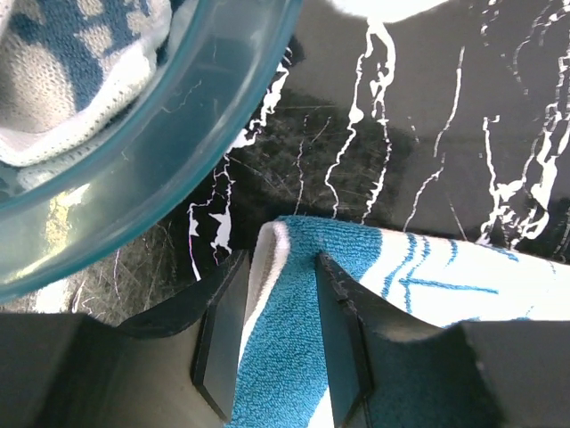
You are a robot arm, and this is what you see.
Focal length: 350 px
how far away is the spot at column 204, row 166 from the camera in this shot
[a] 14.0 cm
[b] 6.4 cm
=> b
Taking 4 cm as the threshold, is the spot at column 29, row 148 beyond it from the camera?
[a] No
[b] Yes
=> b
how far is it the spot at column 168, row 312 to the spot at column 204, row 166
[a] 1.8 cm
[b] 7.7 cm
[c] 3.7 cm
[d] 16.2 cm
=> c
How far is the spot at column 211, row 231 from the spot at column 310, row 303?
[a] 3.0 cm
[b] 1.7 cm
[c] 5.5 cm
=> c
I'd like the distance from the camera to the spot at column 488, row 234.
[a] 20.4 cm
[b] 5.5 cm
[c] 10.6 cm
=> a
